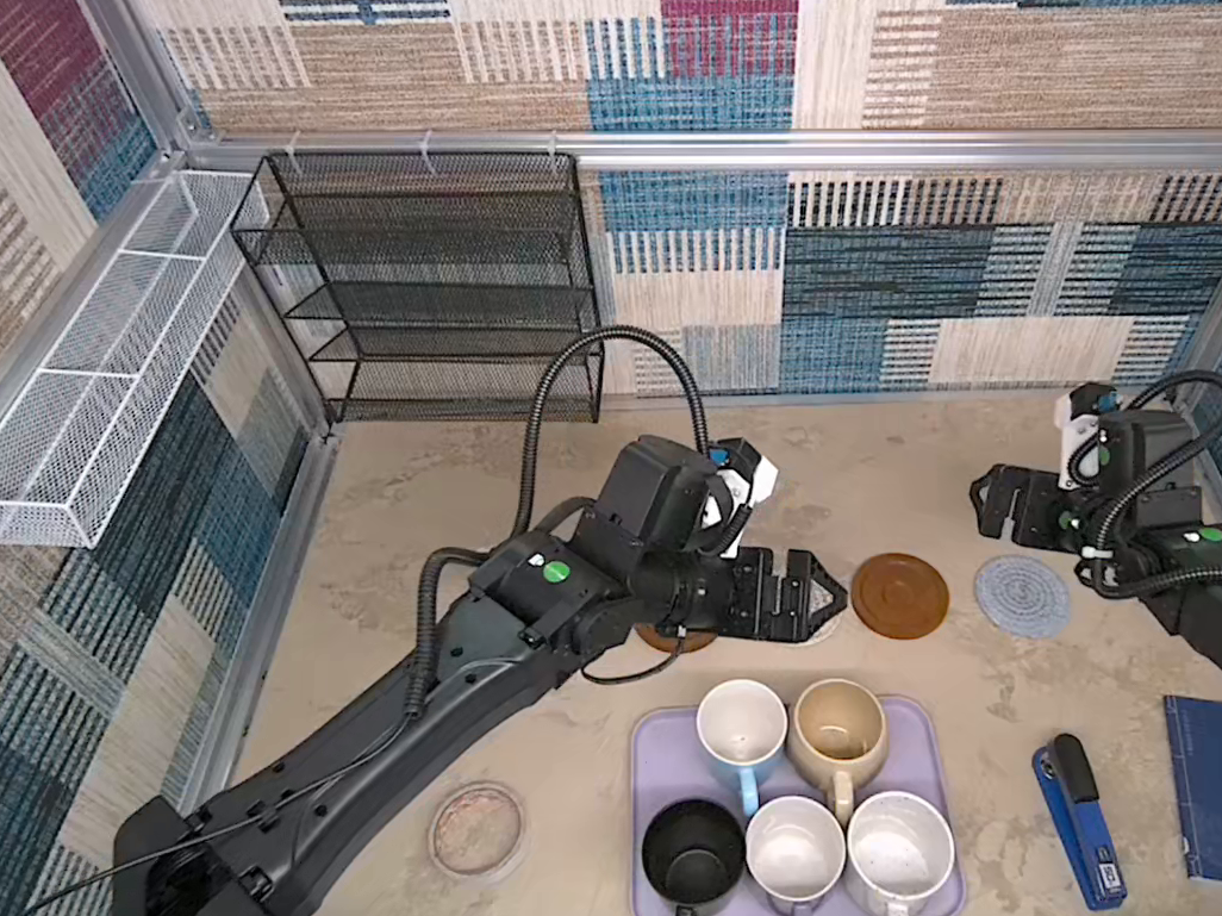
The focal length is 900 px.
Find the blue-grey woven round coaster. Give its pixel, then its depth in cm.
(1022, 594), 102.6 cm
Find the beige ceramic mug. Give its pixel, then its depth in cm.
(837, 735), 91.4 cm
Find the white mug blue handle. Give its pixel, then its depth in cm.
(739, 723), 88.8 cm
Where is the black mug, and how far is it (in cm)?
(693, 847), 84.1 cm
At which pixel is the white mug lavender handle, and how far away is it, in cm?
(796, 847), 83.7 cm
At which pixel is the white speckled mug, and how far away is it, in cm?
(901, 842), 84.4 cm
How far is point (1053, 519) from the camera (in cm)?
76.7
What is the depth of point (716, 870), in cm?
83.3
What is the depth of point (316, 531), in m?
1.112
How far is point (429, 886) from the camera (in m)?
0.841
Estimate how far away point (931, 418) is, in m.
1.210
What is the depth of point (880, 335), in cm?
119.5
